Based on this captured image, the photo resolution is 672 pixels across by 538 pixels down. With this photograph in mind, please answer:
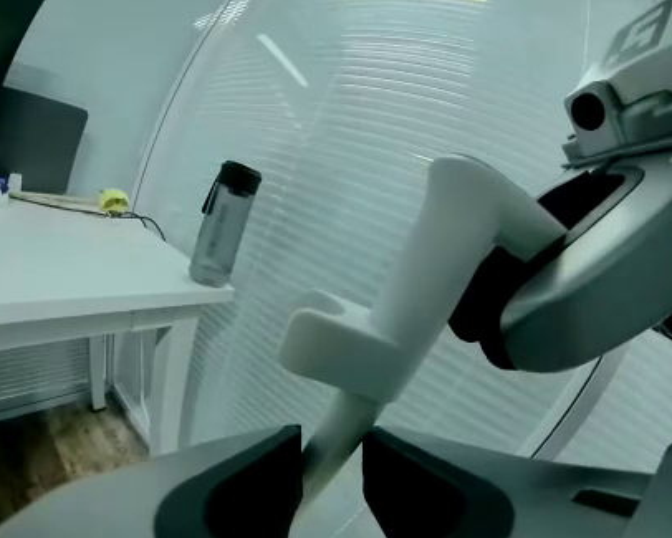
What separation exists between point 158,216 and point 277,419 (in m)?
0.677

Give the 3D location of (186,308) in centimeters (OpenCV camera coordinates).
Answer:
(-24.7, 6.0, 37.2)

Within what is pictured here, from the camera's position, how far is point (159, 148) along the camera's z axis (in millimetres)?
692

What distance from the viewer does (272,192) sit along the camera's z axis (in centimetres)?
49.4

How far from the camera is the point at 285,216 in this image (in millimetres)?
477

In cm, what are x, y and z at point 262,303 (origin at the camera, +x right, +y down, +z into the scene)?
(-14.9, 6.8, 48.8)

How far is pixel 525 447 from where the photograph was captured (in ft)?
0.890

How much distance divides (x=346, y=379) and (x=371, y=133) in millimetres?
447

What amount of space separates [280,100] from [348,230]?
0.350m

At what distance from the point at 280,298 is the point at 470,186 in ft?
1.453

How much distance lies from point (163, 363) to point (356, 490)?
446mm

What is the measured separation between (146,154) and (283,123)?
1.780ft

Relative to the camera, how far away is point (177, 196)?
0.634 meters

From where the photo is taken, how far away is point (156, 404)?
0.398 m

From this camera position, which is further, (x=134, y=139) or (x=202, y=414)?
(x=134, y=139)

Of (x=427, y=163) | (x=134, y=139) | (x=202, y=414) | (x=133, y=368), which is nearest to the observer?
(x=427, y=163)

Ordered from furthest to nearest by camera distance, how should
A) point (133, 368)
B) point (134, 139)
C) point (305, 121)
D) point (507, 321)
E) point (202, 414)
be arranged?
point (133, 368) > point (134, 139) > point (202, 414) > point (305, 121) > point (507, 321)

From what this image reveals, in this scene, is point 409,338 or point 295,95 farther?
point 295,95

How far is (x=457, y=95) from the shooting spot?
358 mm

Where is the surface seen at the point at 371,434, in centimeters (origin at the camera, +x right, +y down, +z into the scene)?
(1.4, 6.3, 8.2)

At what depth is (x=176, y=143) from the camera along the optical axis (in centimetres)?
66.5

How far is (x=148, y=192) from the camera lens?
715mm

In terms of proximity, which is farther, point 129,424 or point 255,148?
point 129,424
